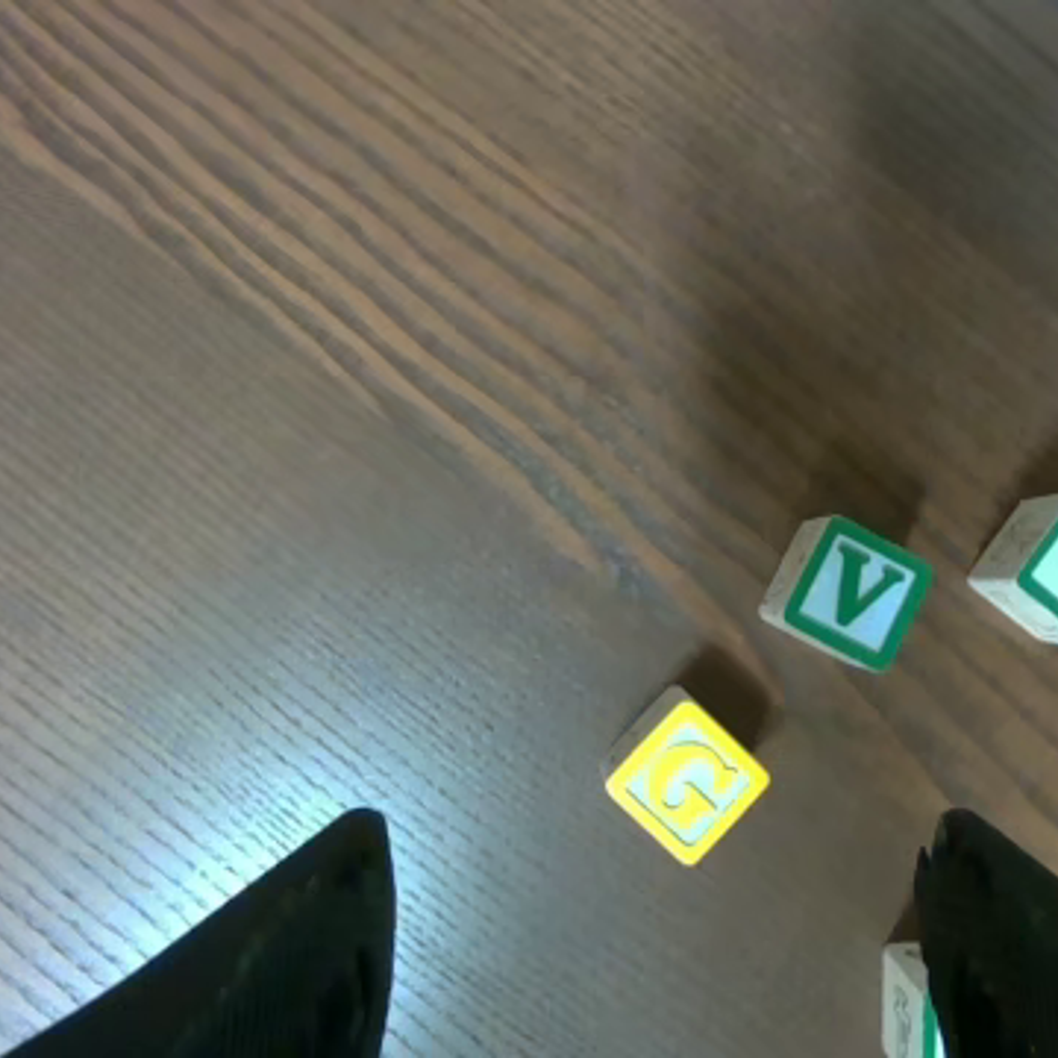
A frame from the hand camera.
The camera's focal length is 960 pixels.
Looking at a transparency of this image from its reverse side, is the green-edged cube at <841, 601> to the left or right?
Left.
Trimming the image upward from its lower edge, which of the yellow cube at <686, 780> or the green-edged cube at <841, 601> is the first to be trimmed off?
The yellow cube.
